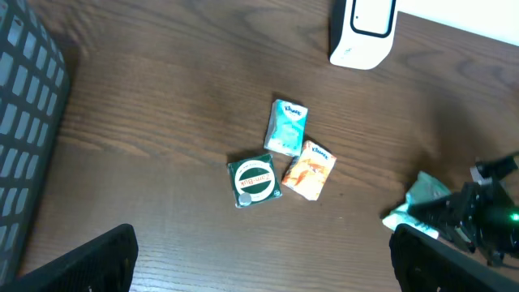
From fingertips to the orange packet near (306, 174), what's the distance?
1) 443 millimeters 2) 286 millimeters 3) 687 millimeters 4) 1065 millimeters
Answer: 2)
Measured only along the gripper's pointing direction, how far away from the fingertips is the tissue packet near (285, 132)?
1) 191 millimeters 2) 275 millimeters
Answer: 2)
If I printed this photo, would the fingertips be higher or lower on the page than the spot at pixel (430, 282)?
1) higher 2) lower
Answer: 1)
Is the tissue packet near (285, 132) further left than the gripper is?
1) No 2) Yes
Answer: 1)
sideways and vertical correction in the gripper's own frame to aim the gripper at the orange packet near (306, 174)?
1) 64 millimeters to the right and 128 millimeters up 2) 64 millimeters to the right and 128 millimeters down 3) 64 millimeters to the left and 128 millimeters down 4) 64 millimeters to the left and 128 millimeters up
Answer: 2)
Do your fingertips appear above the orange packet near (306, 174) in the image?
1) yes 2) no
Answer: 2)
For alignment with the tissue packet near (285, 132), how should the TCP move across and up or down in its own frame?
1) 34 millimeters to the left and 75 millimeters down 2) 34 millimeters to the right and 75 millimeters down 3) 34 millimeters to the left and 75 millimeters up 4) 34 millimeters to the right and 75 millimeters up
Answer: 2)
